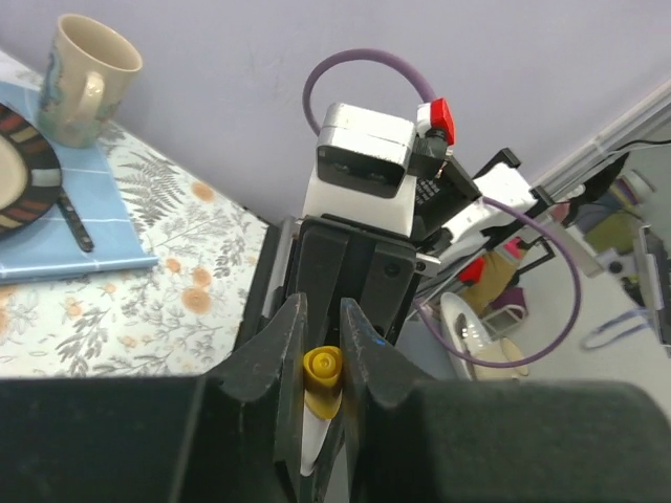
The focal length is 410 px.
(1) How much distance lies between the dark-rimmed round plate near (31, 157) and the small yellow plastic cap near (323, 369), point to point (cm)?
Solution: The distance is about 50.5 cm.
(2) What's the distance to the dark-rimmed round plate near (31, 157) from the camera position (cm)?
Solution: Estimated at 46.3 cm.
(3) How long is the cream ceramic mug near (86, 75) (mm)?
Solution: Estimated 157 mm.
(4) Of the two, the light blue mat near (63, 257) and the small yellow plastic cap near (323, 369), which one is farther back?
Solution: That would be the light blue mat.
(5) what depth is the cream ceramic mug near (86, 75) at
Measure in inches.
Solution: 18.1 in or so.
